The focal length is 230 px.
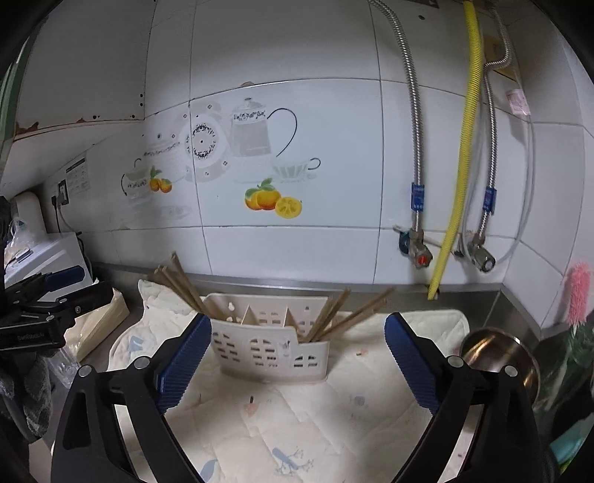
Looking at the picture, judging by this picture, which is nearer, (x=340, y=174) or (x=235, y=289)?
(x=340, y=174)

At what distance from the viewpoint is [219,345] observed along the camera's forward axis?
0.32 meters

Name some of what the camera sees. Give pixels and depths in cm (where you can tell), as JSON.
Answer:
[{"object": "white tiled wall", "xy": [334, 112], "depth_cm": 30.0}, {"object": "steel pot", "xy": [501, 356]}, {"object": "white slotted utensil holder", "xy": [271, 352], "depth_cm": 30.8}]

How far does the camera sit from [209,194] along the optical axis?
391mm

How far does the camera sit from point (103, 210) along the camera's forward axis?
45.4 centimetres

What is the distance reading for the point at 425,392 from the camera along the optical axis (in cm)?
6.5

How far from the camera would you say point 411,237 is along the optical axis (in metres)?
0.33

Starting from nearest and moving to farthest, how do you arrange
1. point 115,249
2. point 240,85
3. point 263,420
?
point 263,420
point 240,85
point 115,249

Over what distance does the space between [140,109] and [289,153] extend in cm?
33.9

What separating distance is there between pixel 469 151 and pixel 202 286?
536 mm

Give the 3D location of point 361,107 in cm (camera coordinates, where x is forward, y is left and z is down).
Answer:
(28.9, -9.9, -22.3)

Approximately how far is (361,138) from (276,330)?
305mm

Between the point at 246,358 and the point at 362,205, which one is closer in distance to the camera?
the point at 246,358

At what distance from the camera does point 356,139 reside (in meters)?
0.31

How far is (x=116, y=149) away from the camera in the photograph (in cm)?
37.4

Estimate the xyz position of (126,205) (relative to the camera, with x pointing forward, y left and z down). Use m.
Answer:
(0.434, 0.414, -0.115)

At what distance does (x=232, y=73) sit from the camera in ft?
0.95

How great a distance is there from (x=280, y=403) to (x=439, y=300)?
0.34 meters
